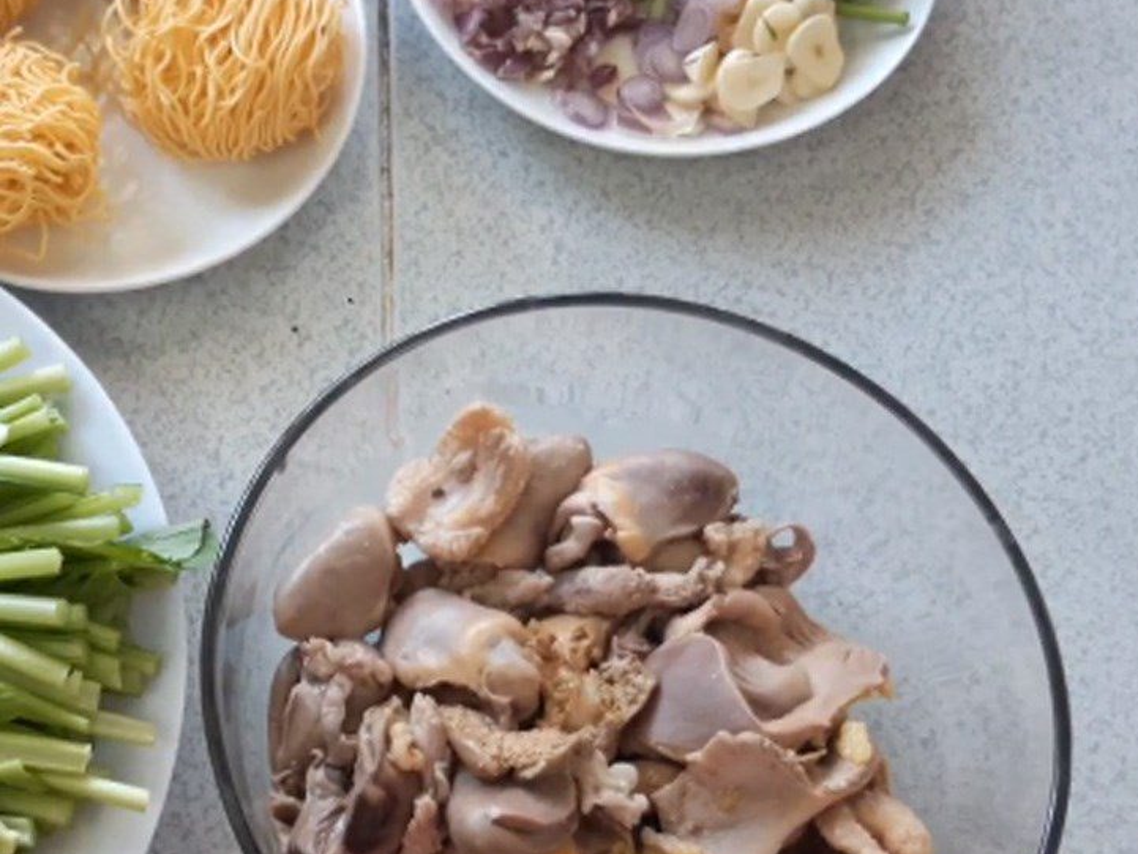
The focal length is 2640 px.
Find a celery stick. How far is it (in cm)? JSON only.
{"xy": [97, 791], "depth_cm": 66.6}
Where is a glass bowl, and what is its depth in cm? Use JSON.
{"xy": [859, 584], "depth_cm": 72.9}
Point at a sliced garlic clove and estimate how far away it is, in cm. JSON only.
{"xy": [816, 51], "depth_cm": 77.3}
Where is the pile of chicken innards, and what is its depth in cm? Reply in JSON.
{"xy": [591, 750], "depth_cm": 63.8}
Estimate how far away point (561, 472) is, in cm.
67.4
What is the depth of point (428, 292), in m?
0.763
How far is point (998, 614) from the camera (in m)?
0.708
